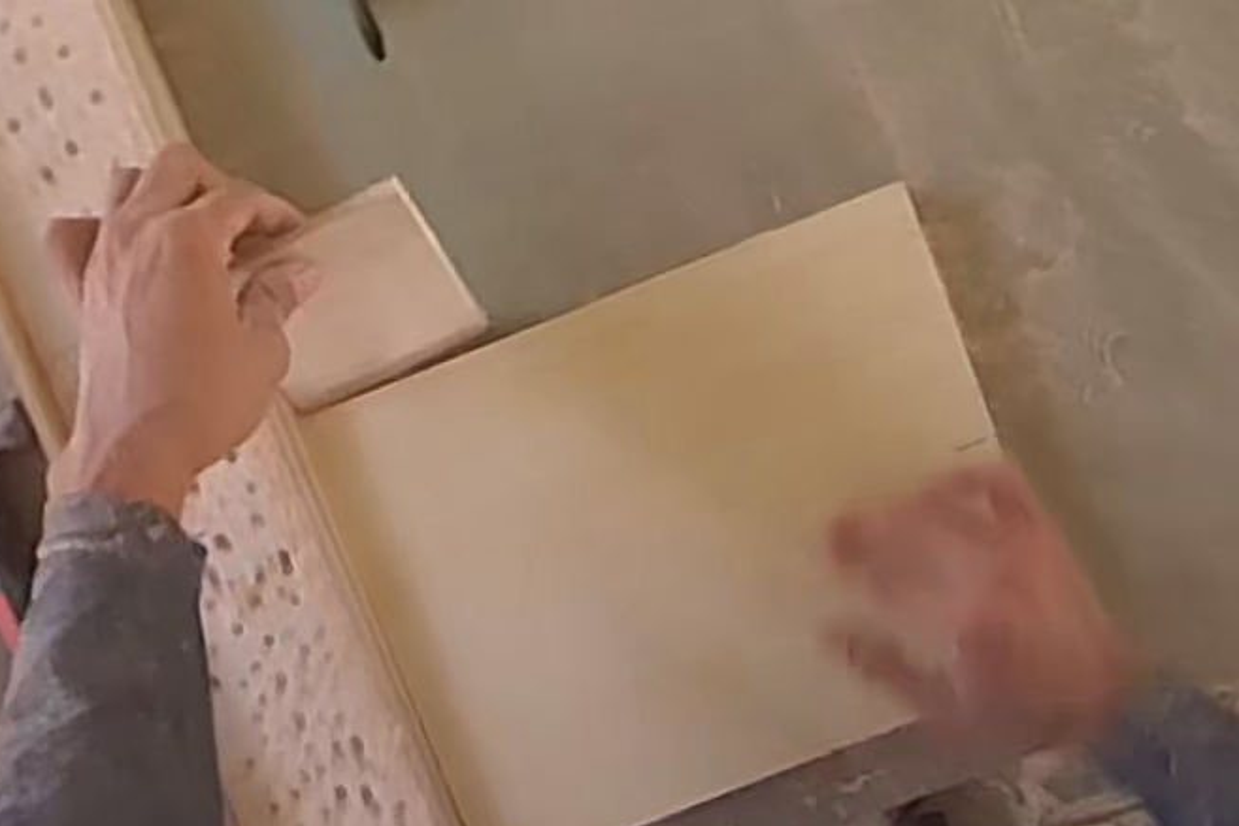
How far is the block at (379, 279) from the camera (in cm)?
58.6
